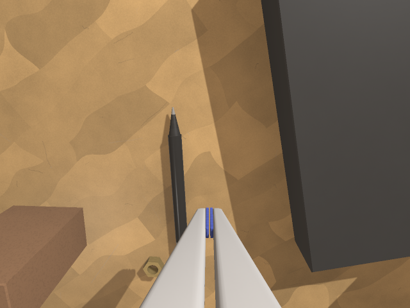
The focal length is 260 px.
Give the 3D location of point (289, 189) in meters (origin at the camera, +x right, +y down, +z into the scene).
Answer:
(0.071, 0.029, 0.218)

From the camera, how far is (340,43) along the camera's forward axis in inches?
6.16

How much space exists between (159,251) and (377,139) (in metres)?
0.201

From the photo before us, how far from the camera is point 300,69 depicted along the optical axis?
161 millimetres

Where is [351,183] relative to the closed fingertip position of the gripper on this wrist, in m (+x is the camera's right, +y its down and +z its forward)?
(0.098, -0.014, 0.025)

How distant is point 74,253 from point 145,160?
100mm

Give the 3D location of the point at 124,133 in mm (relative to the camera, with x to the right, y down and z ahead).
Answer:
(-67, -17, 217)

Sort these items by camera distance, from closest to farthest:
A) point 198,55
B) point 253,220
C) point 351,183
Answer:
point 351,183 < point 198,55 < point 253,220

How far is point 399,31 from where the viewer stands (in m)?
0.154

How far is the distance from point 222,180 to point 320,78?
0.360 feet

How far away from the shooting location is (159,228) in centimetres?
24.1

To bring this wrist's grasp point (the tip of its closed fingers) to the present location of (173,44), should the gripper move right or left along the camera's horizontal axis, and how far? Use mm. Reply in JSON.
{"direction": "left", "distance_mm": 27}

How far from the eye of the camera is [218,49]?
19.9 cm

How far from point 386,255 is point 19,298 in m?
0.250

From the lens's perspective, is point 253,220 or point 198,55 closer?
point 198,55

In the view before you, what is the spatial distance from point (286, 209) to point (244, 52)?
0.452 ft

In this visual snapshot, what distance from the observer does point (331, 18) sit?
6.02 inches

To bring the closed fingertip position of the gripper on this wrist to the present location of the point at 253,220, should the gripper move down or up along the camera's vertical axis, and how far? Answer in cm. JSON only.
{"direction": "down", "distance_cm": 2.6}

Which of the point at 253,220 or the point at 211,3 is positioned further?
the point at 253,220

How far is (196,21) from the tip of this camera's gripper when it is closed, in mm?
138

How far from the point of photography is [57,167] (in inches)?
8.93

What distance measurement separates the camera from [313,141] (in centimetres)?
17.3

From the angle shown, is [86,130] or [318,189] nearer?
[318,189]

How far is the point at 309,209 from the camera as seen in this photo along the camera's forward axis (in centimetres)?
18.6

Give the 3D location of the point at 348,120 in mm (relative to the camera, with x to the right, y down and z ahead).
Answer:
(92, -21, 169)

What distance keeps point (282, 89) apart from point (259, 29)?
5.2 cm

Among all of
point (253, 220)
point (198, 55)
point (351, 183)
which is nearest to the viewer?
point (351, 183)
